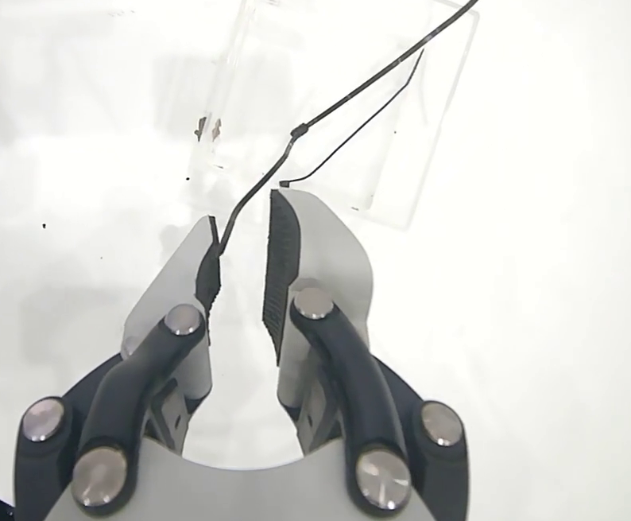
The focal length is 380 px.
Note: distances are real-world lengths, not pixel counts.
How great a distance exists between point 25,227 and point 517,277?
0.872ft

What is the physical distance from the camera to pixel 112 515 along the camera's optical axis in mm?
56

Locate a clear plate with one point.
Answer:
(316,18)

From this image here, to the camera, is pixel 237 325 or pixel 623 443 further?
pixel 623 443

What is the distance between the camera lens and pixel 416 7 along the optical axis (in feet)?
0.613

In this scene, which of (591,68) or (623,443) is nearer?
(591,68)

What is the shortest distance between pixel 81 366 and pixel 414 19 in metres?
0.250

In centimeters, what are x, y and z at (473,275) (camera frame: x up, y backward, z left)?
(-0.9, -23.0, -8.6)

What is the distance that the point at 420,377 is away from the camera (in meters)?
0.239

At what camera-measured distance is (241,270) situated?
20.2 cm

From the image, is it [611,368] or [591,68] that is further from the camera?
[611,368]

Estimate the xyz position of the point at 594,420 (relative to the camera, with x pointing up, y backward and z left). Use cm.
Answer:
(-9.9, -27.3, -17.3)

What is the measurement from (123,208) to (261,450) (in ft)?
0.500

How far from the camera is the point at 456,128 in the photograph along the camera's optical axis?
20.7cm

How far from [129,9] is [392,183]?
16.0 cm

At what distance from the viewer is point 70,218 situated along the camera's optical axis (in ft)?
0.577

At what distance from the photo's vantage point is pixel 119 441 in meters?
0.062

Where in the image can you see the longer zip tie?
(363, 81)

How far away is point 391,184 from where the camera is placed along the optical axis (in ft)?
0.681
